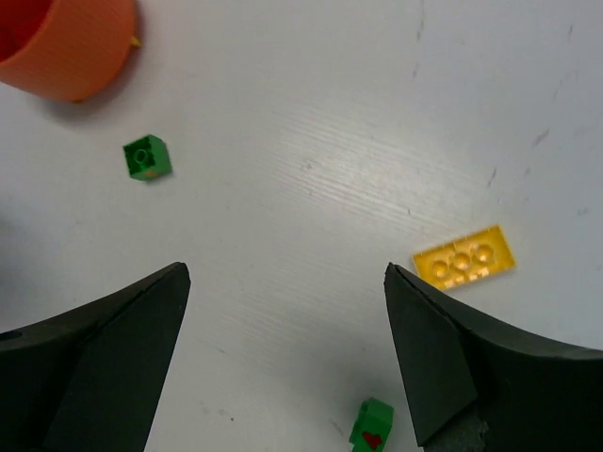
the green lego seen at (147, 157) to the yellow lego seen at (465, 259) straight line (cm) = 28
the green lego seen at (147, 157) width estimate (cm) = 4
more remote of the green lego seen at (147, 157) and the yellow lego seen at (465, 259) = green lego
